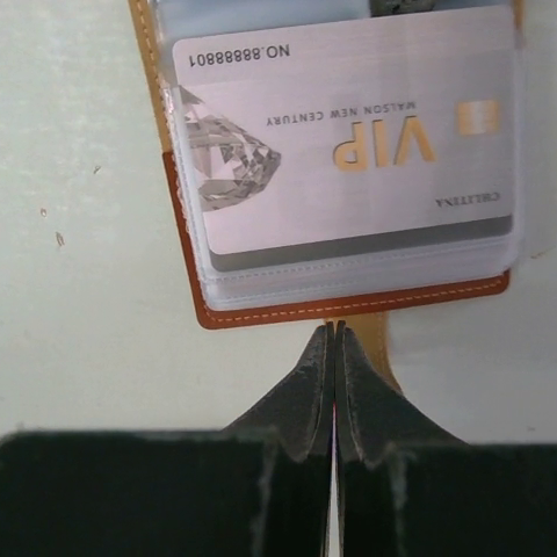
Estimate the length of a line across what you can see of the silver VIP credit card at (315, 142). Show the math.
Actual size ≈ 8.8 cm
Opposite edges: (181, 157), (513, 121)
Size in the image = √((513 − 181)² + (157 − 121)²) = 334 px
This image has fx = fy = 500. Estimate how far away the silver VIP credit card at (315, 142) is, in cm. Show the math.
Distance = focal length × actual size ÷ size in the image = 500 × 8.8 ÷ 334 = 13.2 cm
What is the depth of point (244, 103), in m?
0.124
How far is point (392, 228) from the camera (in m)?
0.138
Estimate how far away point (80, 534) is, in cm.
2.9
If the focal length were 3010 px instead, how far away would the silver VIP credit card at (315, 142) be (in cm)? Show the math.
Distance = focal length × actual size ÷ size in the image = 3010 × 8.8 ÷ 334 = 79.3 cm
